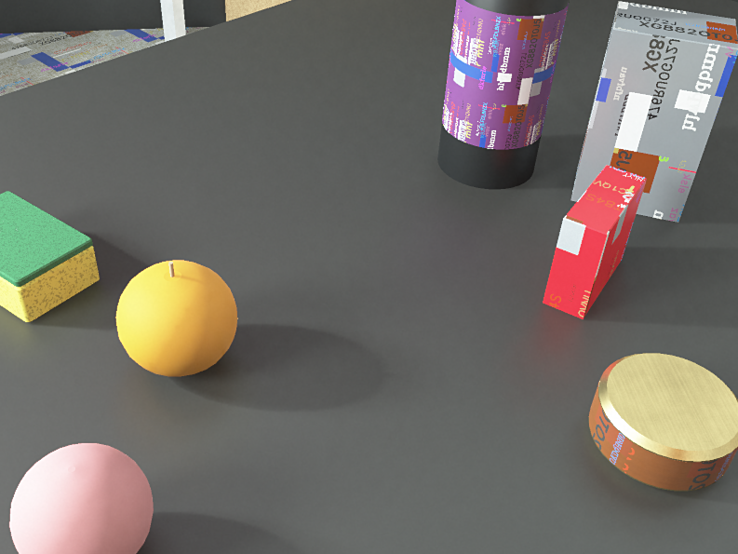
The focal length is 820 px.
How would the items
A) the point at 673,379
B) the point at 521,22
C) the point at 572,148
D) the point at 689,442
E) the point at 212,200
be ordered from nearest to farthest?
1. the point at 689,442
2. the point at 673,379
3. the point at 521,22
4. the point at 212,200
5. the point at 572,148

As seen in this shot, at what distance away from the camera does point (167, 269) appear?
502 mm

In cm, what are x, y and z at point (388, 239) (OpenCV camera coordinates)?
(1.5, -3.0, 65.2)

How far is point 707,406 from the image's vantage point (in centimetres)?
48.2

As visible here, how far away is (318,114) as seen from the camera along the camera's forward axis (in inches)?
31.76

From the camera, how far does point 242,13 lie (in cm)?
267.0

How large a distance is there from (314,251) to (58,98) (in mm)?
349

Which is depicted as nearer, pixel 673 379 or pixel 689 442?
pixel 689 442

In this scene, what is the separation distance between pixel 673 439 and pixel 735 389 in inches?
4.33

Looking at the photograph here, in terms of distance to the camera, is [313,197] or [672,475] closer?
[672,475]

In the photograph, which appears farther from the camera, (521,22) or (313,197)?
(313,197)

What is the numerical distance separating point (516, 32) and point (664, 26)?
11.1 centimetres

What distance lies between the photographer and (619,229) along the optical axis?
0.578m

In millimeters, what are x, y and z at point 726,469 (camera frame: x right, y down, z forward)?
(208, 112, 478)

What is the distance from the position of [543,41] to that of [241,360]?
33.9 centimetres

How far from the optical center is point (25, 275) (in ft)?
1.763

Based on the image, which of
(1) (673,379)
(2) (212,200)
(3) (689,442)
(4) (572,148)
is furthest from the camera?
(4) (572,148)

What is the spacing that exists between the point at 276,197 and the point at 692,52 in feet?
1.120

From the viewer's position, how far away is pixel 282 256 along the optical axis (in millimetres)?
628

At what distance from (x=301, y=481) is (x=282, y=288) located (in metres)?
0.172

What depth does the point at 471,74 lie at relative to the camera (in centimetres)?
66.2

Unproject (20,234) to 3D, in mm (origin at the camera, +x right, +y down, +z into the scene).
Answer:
(-242, -30, 571)

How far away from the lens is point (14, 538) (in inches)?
15.20
